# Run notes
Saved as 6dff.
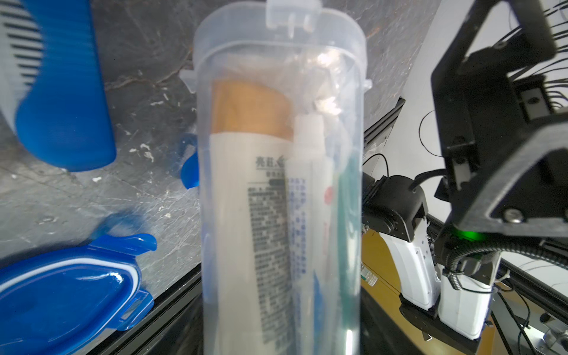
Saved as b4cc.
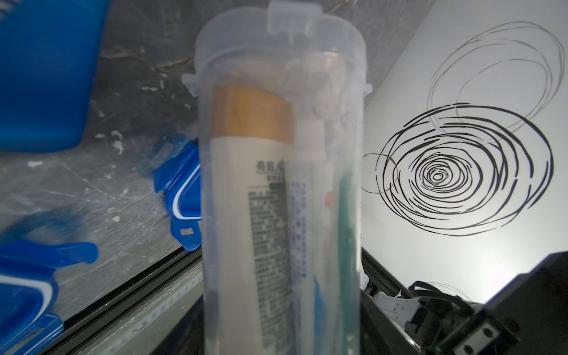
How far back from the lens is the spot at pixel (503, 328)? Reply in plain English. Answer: About 6.1 inches.
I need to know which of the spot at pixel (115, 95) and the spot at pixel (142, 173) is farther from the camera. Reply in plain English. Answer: The spot at pixel (142, 173) is the farther one.
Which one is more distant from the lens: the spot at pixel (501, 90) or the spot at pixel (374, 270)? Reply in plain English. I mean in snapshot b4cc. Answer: The spot at pixel (374, 270) is the farther one.
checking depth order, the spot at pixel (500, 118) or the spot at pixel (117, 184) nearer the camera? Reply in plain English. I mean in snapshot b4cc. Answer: That would be the spot at pixel (117, 184).
